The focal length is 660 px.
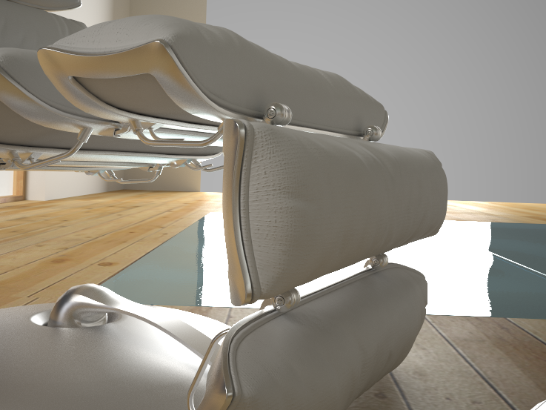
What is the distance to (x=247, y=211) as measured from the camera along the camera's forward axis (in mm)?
434

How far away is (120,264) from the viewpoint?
1.73 metres

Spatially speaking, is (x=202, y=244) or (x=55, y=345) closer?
(x=55, y=345)

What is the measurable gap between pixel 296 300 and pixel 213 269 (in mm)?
1141

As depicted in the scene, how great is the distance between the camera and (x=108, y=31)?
487 mm

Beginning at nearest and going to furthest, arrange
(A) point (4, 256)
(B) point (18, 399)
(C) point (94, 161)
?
(B) point (18, 399), (C) point (94, 161), (A) point (4, 256)

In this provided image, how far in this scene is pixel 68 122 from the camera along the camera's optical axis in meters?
0.59

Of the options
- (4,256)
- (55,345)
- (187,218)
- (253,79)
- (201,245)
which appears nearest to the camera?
(253,79)

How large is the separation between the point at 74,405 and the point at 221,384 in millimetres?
268

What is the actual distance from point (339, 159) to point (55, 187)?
417 cm

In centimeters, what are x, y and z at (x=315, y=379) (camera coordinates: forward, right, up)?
(53, 3, -14)

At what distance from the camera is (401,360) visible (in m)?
0.81

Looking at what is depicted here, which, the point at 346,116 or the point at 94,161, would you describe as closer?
the point at 346,116

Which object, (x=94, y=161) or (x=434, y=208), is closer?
(x=434, y=208)

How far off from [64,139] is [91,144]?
54mm

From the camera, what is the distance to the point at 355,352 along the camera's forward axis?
63 cm

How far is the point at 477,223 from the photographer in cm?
352

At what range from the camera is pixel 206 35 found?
1.70 ft

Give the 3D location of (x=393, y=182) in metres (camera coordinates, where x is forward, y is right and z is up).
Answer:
(0.62, 0.11, 0.02)

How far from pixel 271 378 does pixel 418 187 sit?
0.31 meters

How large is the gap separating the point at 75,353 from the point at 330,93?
15.9 inches

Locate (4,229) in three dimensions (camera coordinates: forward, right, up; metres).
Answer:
(2.46, -1.00, -0.09)

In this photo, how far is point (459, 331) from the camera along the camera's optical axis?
1136mm
